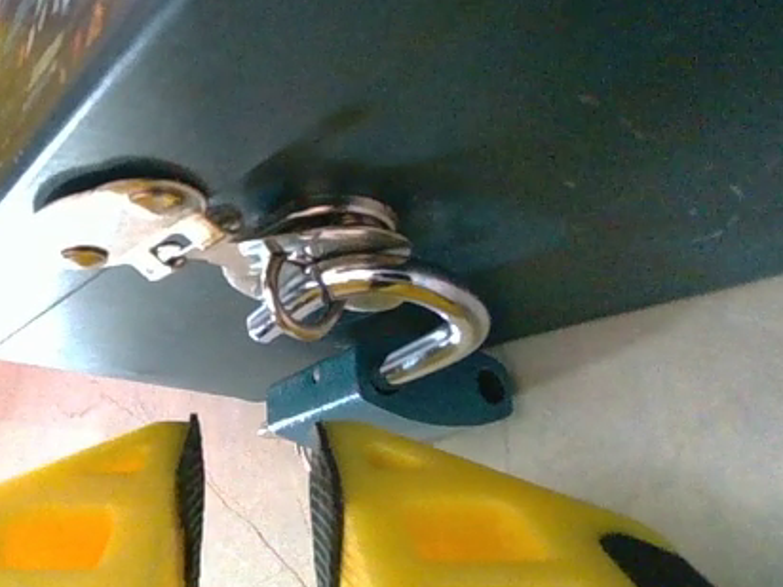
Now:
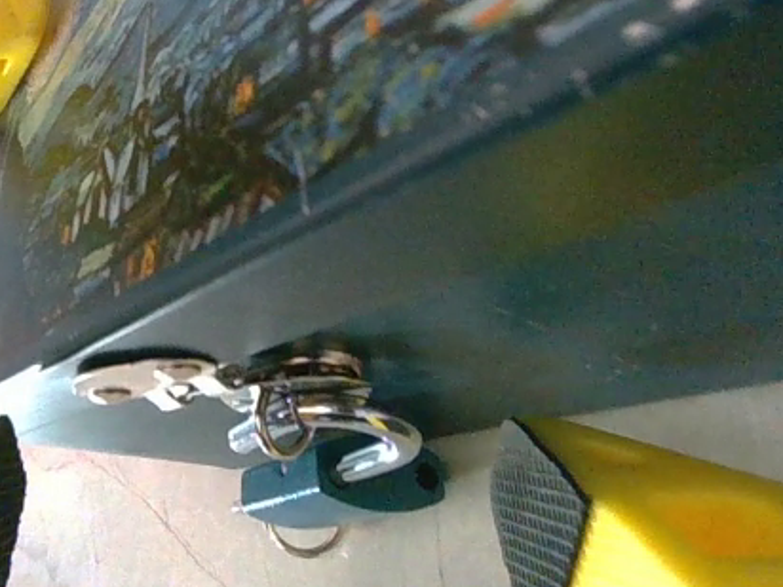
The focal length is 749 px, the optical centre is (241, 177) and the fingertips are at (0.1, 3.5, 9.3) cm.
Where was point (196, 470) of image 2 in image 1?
[224, 403]
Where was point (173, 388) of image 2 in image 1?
[161, 248]
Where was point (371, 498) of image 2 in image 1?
[424, 408]
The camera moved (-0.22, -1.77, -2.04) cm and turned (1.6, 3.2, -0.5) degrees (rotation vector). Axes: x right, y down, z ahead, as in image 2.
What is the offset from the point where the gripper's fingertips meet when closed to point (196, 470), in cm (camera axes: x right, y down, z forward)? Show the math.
In image 1: (224, 403)
Lens distortion: small
Corrected for the turn = (224, 403) rotated by (-1.6, -3.2, 0.5) degrees = (180, 426)
Parallax in y = 426 - 470 = -44 px
Pixels from centre = 426 - 177 = 249 px
Depth = (focal length × move down - pixels from centre × move ahead) / parallax = (749 × (-1.77) - 249 × (-2.04)) / (-44) = (-1325.73 - (-507.96)) / (-44) = -817.77 / (-44) = 18.6 cm
Right of the camera = (x - centre x) × depth / focal length = (196 - 241) × 18.6 / 749 = -1.1 cm
Down from the camera = (y - centre y) × depth / focal length = (470 - 177) × 18.6 / 749 = 7.3 cm
From the fingertips = (right, down, depth) - fingertips = (-1.1, 7.3, 18.6) - (0.1, 3.5, 9.3) = (-1.2, 3.8, 9.3) cm
Between the fingers? no
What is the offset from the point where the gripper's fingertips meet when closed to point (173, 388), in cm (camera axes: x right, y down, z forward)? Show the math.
In image 1: (161, 248)
Lens distortion: small
Corrected for the turn = (161, 248) rotated by (-1.6, -3.2, 0.5) degrees = (117, 269)
Parallax in y = 269 - 388 = -119 px
Pixels from centre = 269 - 177 = 92 px
Depth = (focal length × move down - pixels from centre × move ahead) / parallax = (749 × (-1.77) - 92 × (-2.04)) / (-119) = (-1325.73 - (-187.68)) / (-119) = -1138.05 / (-119) = 9.6 cm
Right of the camera = (x - centre x) × depth / focal length = (173 - 241) × 9.6 / 749 = -0.9 cm
Down from the camera = (y - centre y) × depth / focal length = (388 - 177) × 9.6 / 749 = 2.7 cm
From the fingertips = (right, down, depth) - fingertips = (-0.9, 2.7, 9.6) - (0.1, 3.5, 9.3) = (-1.0, -0.8, 0.3) cm
Between the fingers? maybe
